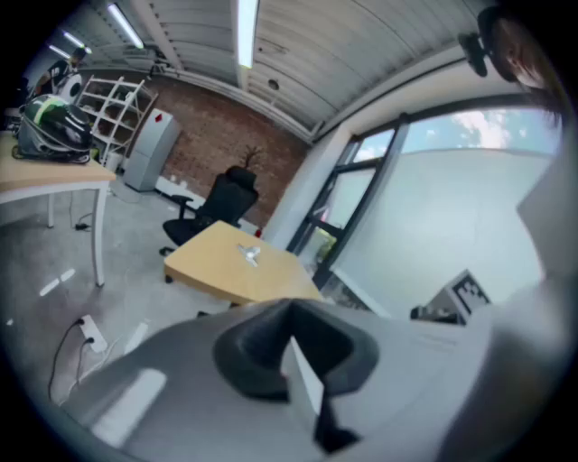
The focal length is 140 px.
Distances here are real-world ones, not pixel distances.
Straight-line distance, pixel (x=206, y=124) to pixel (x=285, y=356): 3.8 meters.
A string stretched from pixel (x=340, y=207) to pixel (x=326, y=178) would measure 0.6 meters.
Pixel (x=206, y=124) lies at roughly 2.2 meters from the camera.
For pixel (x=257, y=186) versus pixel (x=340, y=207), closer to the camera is pixel (x=340, y=207).
